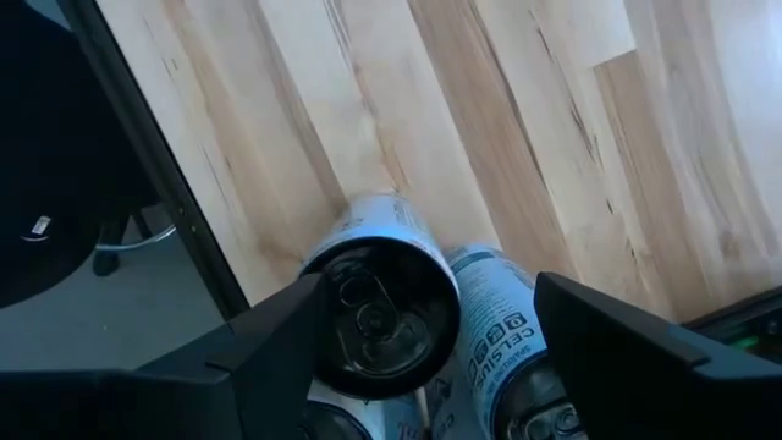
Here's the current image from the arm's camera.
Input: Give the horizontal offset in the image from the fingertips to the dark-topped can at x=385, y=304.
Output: Left by 0.014 m
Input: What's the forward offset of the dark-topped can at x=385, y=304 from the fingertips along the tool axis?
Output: 0.010 m
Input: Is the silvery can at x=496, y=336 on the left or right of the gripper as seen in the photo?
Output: Right
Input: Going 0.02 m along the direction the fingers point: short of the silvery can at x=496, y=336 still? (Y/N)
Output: Y
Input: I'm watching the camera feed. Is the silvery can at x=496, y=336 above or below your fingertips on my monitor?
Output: Below
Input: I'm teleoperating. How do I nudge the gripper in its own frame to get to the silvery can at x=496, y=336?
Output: Right by 0.029 m, down by 0.044 m, forward by 0.037 m
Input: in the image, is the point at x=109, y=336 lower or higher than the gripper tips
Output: Lower
